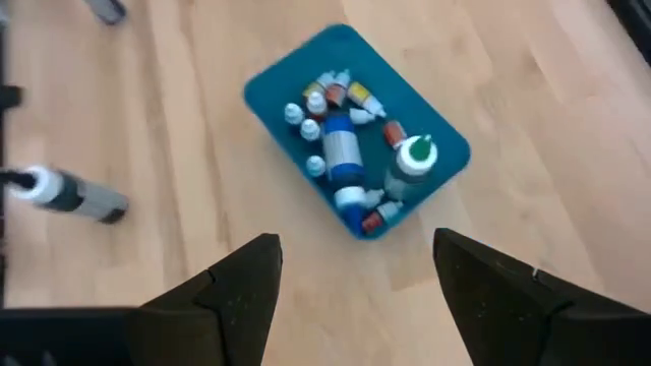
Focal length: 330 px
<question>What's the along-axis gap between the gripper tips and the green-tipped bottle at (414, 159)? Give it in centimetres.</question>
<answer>Looks like 13.8 centimeters.</answer>
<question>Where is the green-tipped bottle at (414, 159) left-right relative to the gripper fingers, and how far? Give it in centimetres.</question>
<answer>5.4 centimeters right, approximately.</answer>
